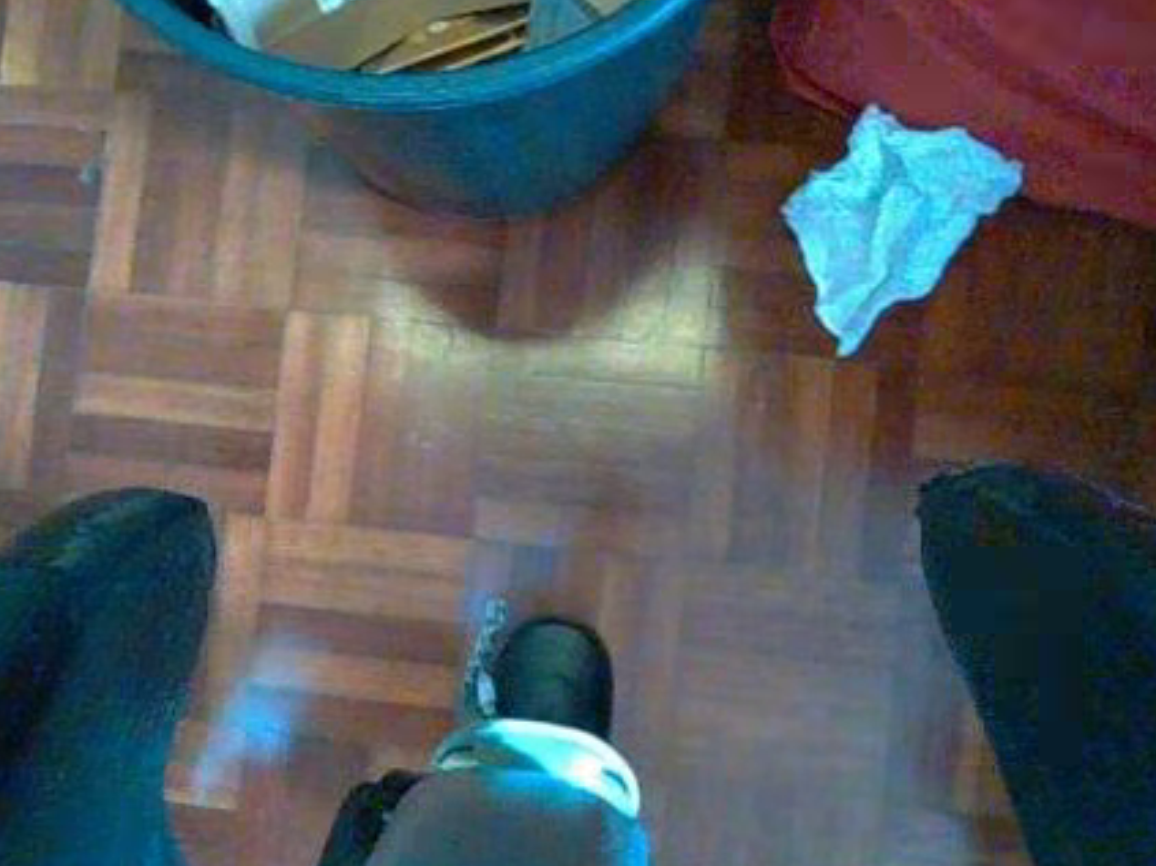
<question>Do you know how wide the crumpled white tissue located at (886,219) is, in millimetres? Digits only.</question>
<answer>114</answer>
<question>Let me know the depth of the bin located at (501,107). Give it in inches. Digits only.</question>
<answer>15.4</answer>
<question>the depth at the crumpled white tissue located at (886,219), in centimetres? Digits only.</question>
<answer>60.0</answer>
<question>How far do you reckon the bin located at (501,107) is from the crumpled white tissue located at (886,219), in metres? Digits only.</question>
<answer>0.287</answer>
